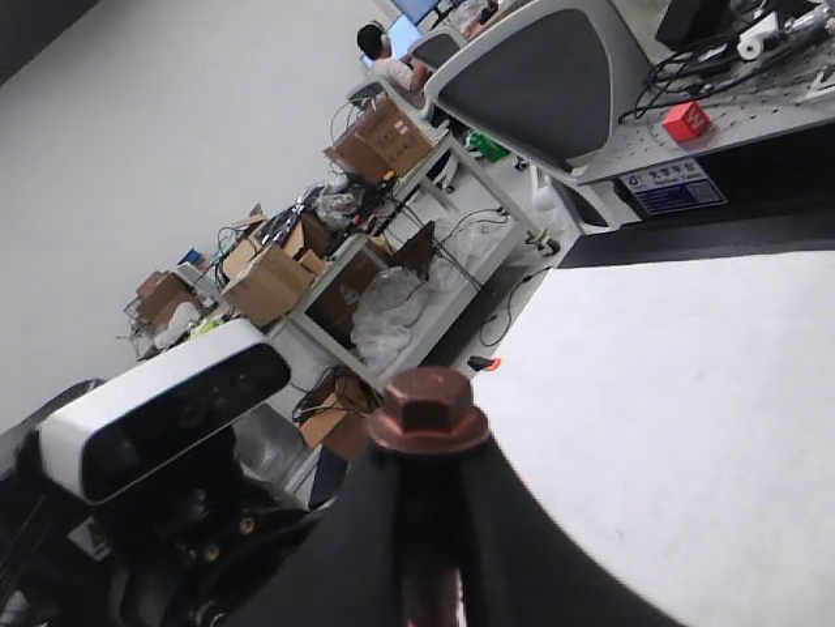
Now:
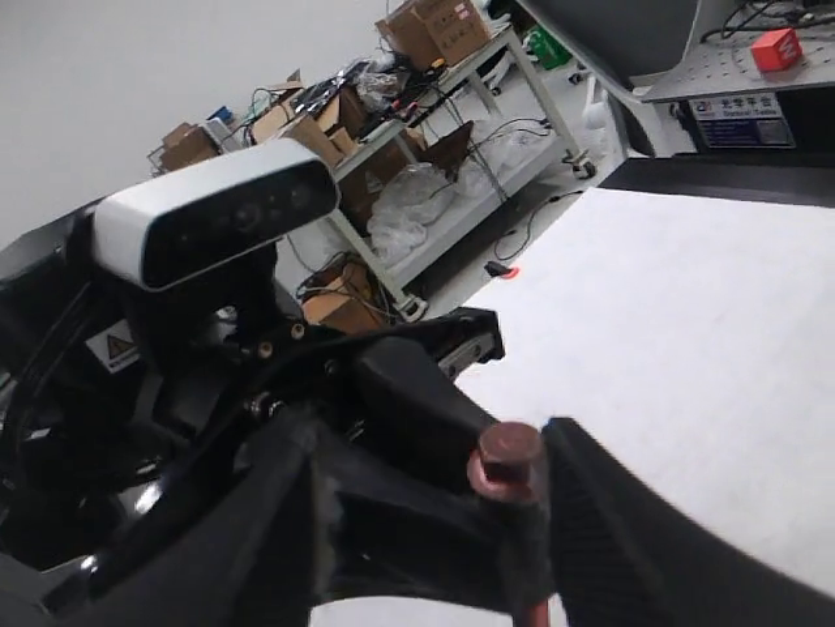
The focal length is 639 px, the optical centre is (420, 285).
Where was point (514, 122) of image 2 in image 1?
[472, 215]
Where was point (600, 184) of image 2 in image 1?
[561, 264]
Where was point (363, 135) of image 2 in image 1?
[330, 253]
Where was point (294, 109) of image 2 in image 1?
[260, 240]
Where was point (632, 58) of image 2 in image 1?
[564, 143]
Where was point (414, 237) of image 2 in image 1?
[399, 339]
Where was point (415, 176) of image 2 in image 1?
[388, 282]
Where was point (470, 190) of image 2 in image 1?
[444, 284]
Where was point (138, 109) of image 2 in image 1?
[108, 270]
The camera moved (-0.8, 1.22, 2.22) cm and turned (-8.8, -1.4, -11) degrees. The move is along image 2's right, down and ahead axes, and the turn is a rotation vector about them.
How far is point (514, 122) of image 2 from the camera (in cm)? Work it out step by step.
Same point in image 1: (472, 215)
Lens distortion: small
Corrected for the turn = (472, 215) rotated by (8.8, 1.4, 11) degrees = (512, 127)
Shift in y = 127 - 122 = 5 px, too small to triangulate
Depth by eye ≈ 313.1 cm
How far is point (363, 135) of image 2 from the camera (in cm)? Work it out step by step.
Same point in image 1: (330, 253)
Lens distortion: small
Corrected for the turn = (330, 253) rotated by (8.8, 1.4, 11) degrees = (361, 138)
Shift in y = 138 - 135 = 3 px, too small to triangulate
Depth by eye ≈ 255.8 cm
